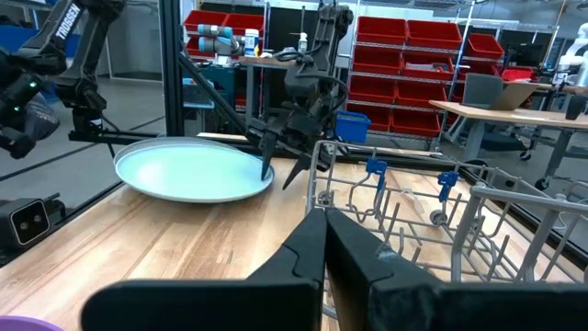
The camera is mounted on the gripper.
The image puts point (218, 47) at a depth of 8 feet.
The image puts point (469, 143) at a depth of 8 feet.
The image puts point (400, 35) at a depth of 11 feet.
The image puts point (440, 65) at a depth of 11 feet.
